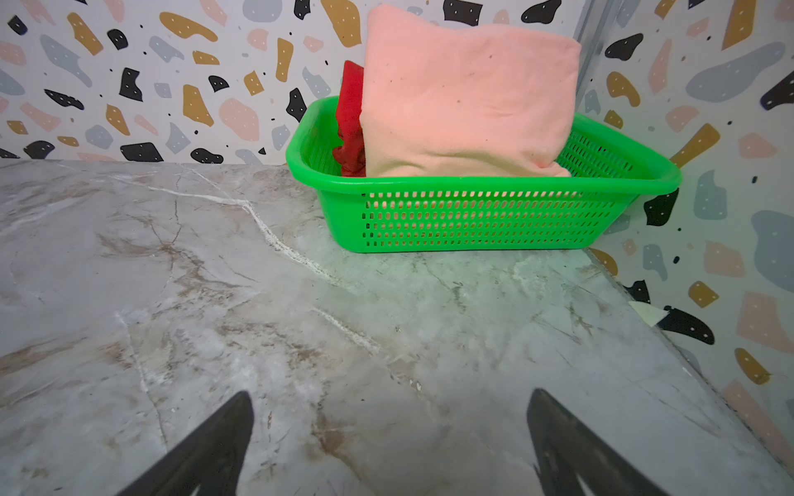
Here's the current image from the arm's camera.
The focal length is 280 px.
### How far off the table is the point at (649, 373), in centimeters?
Relative to the table, the height of the point at (649, 373) is 0.0 cm.

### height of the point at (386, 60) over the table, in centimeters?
Measured up from the table, the point at (386, 60) is at 15.8 cm.

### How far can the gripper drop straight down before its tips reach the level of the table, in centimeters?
The fingertips are 9.5 cm off the table.

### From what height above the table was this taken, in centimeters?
The camera is 19.3 cm above the table.

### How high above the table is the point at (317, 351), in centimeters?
The point at (317, 351) is 0.0 cm above the table.

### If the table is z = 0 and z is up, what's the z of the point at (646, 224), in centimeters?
The point at (646, 224) is 2.5 cm above the table.

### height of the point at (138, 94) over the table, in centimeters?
Relative to the table, the height of the point at (138, 94) is 8.4 cm.

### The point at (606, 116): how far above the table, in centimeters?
Relative to the table, the height of the point at (606, 116) is 10.1 cm.

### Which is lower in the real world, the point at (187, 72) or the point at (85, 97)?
The one that's lower is the point at (85, 97).

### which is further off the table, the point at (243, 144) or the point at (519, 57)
The one that's higher is the point at (519, 57).

